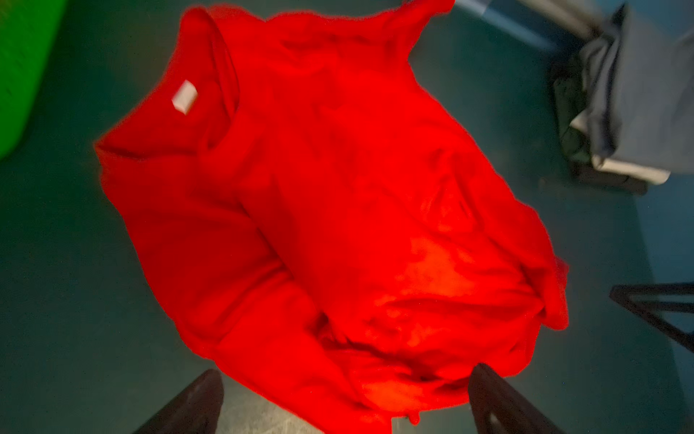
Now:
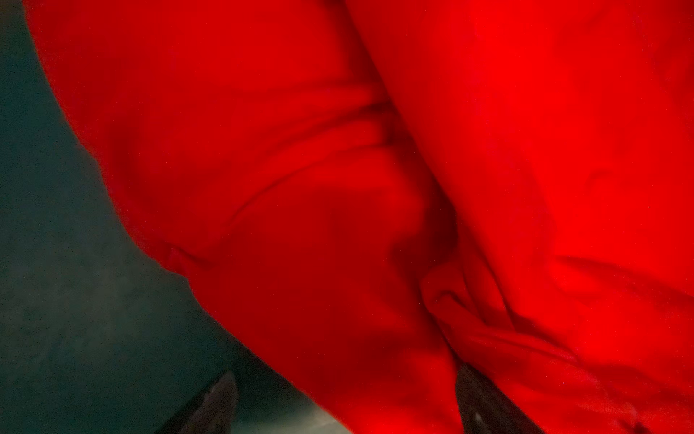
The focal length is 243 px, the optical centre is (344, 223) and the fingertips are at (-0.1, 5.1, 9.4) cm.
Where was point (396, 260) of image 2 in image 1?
[306, 327]
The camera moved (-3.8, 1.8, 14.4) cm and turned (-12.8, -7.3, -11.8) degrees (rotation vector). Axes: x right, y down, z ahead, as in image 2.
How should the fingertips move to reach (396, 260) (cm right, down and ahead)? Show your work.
Same point in image 1: (306, 327)
Lens distortion: small
Corrected for the turn = (306, 327) rotated by (12.8, 7.3, 11.8) degrees = (325, 261)
Shift in x = 325 - 396 = -71 px
Pixels from centre = 325 - 344 = -19 px
Depth = (focal length * move right - pixels from centre * move ahead) / shift = (243 * (-3.8) - (-19) * 14.4) / (-71) = (-923.4 - (-273.6)) / (-71) = -649.8 / (-71) = 9.2 cm
Right of the camera = (x - centre x) * depth / focal length = (396 - 344) * 9.2 / 243 = 2.0 cm
Down from the camera = (y - centre y) * depth / focal length = (260 - 223) * 9.2 / 243 = 1.4 cm
From the fingertips = (right, down, depth) - fingertips = (2.0, 1.4, 9.2) - (-0.1, 5.1, 9.4) = (2.1, -3.7, -0.2) cm
Is that point where the fingertips would close? no
